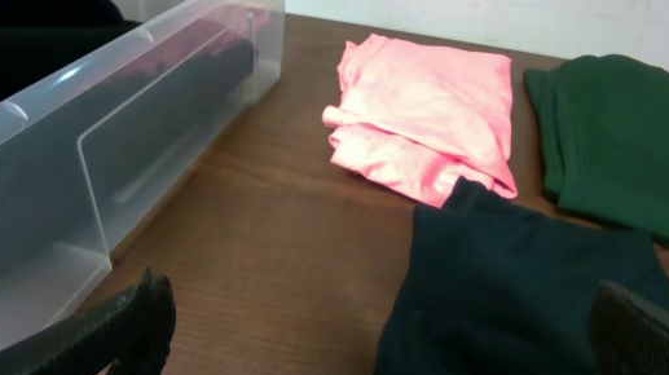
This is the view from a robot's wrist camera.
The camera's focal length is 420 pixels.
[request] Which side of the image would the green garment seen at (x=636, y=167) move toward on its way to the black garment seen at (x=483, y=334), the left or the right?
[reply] left
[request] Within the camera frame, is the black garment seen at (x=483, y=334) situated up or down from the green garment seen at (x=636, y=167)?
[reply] down
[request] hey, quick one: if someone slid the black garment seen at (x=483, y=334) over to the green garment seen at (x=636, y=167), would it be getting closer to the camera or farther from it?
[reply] farther
